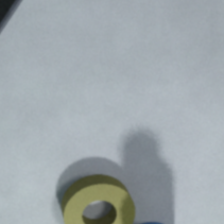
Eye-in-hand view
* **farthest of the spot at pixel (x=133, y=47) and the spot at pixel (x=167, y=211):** The spot at pixel (x=167, y=211).
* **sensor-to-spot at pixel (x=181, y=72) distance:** 416 millimetres.
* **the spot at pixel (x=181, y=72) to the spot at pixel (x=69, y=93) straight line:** 93 millimetres.
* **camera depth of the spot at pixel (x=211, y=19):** 406 millimetres.
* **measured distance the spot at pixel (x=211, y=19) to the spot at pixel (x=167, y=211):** 178 millimetres.
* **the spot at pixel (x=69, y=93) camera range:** 400 millimetres.
